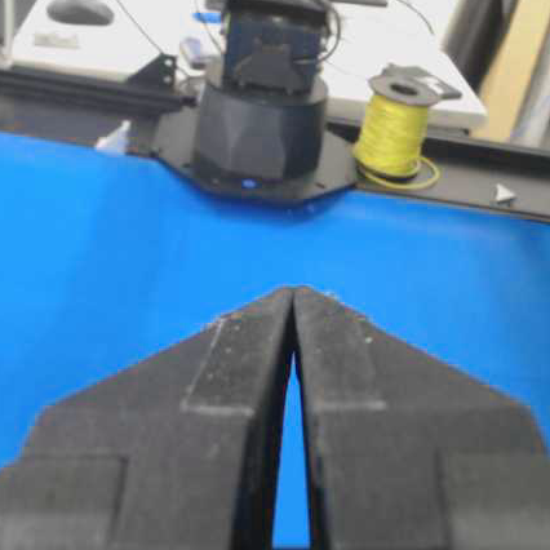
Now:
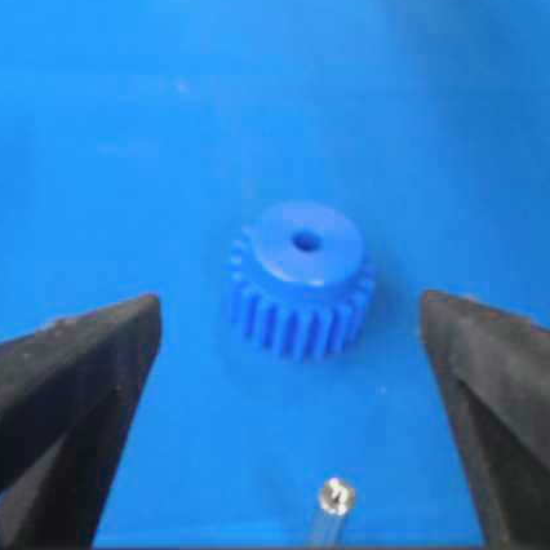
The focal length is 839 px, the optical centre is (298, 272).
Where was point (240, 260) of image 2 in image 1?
hidden
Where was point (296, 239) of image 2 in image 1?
hidden
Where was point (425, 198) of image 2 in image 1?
hidden
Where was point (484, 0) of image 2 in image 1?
out of view
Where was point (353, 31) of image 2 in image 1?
[469, 325]
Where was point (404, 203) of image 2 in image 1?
hidden
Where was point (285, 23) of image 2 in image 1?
[415, 312]
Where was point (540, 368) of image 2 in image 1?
on the gripper
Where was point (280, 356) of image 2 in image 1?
out of view
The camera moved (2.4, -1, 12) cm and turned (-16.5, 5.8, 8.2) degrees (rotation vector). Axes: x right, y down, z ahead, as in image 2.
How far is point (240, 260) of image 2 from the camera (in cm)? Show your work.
Match in image 1: hidden, so can't triangulate
Estimated depth ~ 36.0 cm
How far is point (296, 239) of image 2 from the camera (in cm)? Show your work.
Match in image 1: hidden, so can't triangulate
Estimated depth ~ 36.0 cm
